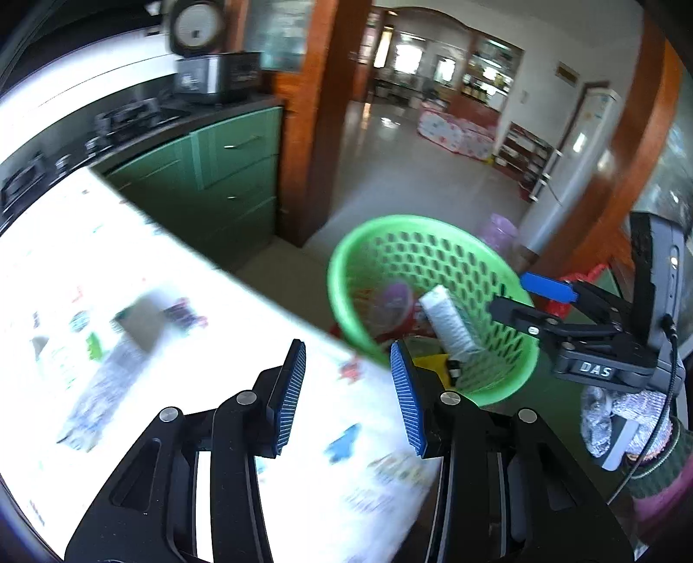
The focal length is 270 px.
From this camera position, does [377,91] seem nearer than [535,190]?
No

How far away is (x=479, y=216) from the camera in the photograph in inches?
80.75

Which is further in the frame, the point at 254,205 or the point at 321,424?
the point at 254,205

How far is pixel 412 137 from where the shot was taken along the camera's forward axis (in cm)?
322.3

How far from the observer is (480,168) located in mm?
3022

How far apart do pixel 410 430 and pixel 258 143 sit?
102.3 centimetres

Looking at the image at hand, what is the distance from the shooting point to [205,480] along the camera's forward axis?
0.371ft

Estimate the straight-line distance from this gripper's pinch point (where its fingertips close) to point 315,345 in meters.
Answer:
0.071

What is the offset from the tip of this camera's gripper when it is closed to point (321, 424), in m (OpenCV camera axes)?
(-0.018, 0.060, 0.026)

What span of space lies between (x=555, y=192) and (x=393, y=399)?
181.0 centimetres

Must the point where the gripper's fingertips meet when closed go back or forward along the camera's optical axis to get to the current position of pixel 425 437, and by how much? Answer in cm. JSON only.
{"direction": "back", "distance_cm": 6.5}

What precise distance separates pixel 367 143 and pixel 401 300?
2757 mm

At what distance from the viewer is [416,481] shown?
137mm

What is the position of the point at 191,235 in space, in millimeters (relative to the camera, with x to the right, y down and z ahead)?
(-545, -154, 805)

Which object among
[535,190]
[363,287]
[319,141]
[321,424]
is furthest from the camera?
[535,190]

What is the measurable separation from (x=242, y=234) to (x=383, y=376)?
105.2 cm

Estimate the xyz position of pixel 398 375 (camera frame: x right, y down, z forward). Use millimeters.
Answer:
(20, 39, 104)

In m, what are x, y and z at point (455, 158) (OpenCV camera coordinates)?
(1.381, -1.570, 3.019)

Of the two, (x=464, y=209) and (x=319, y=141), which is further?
(x=464, y=209)

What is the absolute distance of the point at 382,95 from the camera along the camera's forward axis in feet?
15.252

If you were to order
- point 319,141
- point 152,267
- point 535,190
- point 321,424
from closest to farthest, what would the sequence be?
point 321,424 < point 152,267 < point 319,141 < point 535,190

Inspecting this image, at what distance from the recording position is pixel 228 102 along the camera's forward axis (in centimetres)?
68.9

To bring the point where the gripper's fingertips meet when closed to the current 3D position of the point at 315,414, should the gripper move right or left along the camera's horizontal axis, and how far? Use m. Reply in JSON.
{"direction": "left", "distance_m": 0.022}

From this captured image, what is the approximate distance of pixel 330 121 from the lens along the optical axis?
978 mm

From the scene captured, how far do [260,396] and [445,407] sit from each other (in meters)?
0.059

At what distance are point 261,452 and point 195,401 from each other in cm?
11.9

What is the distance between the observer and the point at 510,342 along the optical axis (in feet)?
0.993
